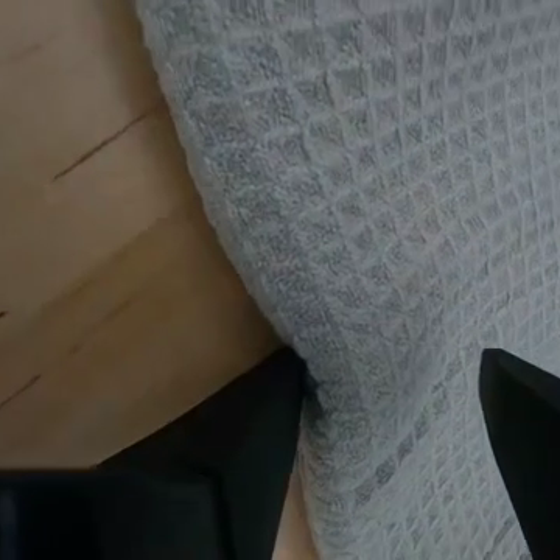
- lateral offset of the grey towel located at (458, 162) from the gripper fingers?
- right: 1.5 centimetres
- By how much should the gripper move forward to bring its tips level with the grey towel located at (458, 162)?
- 2.1 centimetres
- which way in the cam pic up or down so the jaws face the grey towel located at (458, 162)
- up
